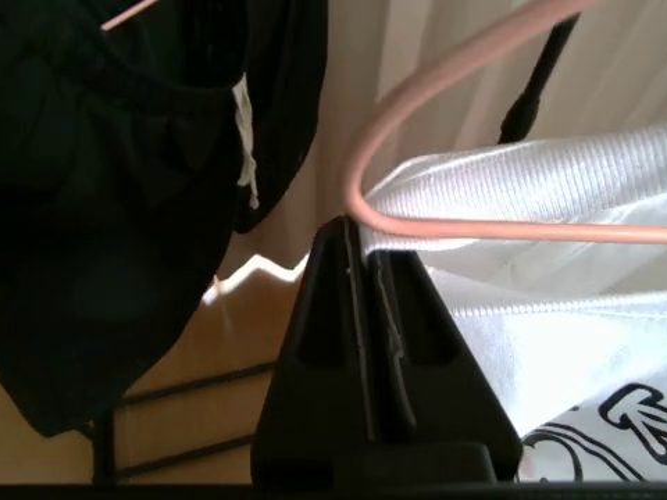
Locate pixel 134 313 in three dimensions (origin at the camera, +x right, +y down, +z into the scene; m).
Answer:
(-0.197, 0.062, 0.439)

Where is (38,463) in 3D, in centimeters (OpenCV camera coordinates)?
(-67.1, 48.4, 100.2)

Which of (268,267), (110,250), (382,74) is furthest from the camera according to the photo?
(268,267)

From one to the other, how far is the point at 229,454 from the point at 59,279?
2.665 feet

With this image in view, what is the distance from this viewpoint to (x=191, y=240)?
458 mm

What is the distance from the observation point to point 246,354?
3.833ft

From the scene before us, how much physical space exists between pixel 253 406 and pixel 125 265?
78.6 cm

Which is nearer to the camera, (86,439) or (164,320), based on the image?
(164,320)

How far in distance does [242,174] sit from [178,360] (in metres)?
0.83

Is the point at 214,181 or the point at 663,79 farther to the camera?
the point at 663,79

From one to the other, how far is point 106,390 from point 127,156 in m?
0.29

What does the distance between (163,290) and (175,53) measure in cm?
22.9

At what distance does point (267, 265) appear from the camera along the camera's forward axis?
4.255ft

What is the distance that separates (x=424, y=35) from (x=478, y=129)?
0.31m

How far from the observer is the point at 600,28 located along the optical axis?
899 mm

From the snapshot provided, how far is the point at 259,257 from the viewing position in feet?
4.14

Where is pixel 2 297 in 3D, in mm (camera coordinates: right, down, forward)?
(-241, 35, 321)

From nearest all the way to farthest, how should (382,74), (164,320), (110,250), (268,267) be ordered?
(110,250) < (164,320) < (382,74) < (268,267)

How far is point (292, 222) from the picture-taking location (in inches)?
46.11

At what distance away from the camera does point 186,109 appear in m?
0.34

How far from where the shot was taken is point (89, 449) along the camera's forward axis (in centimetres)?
102.5

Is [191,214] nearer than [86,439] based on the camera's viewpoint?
Yes

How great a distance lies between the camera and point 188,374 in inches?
44.48
